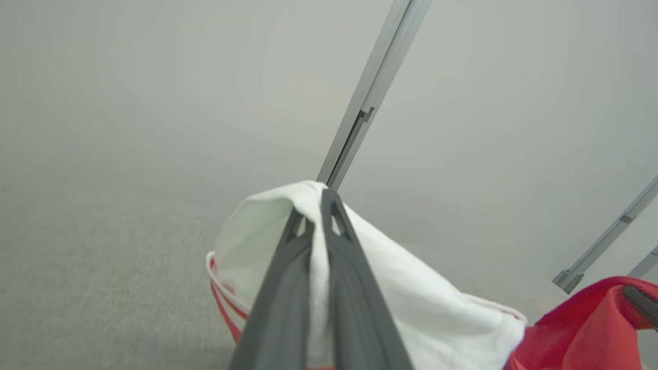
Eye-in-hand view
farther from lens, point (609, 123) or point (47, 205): point (609, 123)
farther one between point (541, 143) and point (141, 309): point (541, 143)
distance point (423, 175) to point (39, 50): 789 millimeters
